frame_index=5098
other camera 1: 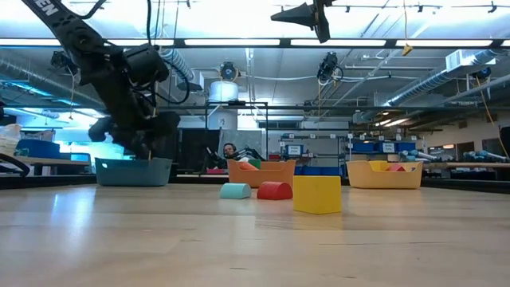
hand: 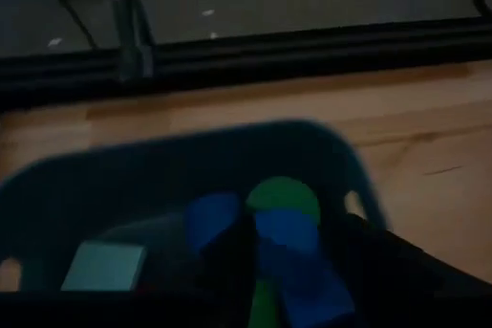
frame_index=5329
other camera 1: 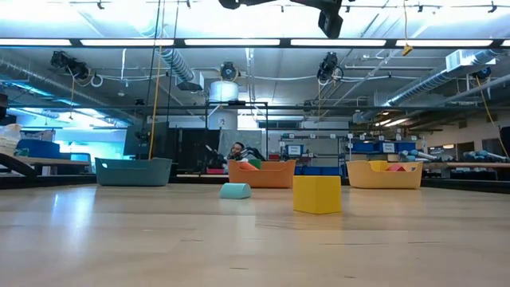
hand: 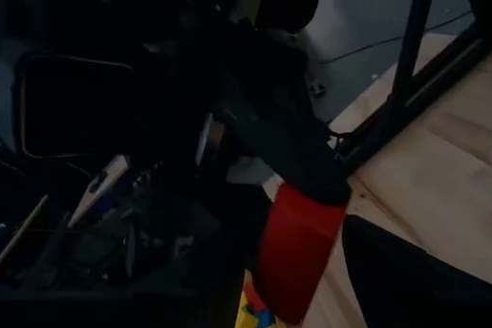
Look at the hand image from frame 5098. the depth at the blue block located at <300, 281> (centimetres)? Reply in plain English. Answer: The depth at the blue block located at <300, 281> is 13.3 cm.
